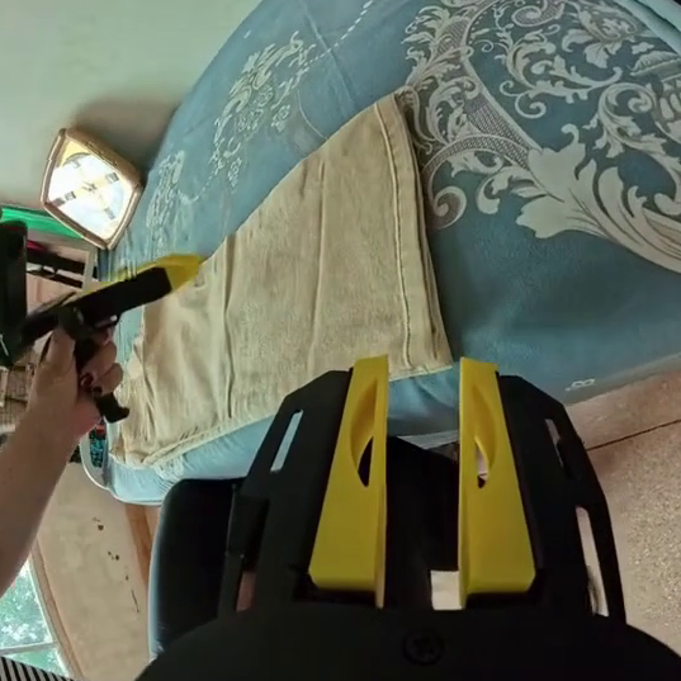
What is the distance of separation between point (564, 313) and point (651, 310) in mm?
42

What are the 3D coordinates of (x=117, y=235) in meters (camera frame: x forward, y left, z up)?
(0.893, 0.629, 0.292)

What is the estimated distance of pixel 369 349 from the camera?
0.215 meters

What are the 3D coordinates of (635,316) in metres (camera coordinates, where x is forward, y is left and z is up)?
(0.124, -0.132, 0.014)

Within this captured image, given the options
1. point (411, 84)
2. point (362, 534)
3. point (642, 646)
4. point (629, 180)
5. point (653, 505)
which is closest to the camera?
point (642, 646)

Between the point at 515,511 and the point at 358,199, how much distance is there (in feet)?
0.763

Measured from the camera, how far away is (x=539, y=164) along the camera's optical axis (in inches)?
6.15

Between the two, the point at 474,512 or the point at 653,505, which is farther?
the point at 653,505

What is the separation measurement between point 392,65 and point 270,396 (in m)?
0.299

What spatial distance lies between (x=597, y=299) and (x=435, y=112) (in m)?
0.172

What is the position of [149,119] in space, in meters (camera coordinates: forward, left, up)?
(0.789, 0.527, 0.569)

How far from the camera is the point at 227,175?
1.487ft

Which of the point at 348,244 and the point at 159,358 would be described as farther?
the point at 159,358

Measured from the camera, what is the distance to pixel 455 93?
0.206 metres

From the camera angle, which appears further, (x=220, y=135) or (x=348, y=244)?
(x=220, y=135)

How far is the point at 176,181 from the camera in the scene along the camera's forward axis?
625 mm

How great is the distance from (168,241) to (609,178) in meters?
0.643

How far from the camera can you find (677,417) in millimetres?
378

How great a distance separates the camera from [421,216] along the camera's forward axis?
204 millimetres

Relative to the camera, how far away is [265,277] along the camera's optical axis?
32.1 centimetres

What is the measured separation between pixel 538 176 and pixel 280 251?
0.216 meters

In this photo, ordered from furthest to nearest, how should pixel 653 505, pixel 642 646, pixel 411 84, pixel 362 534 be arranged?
pixel 653 505
pixel 411 84
pixel 362 534
pixel 642 646

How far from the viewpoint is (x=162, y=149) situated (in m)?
0.769
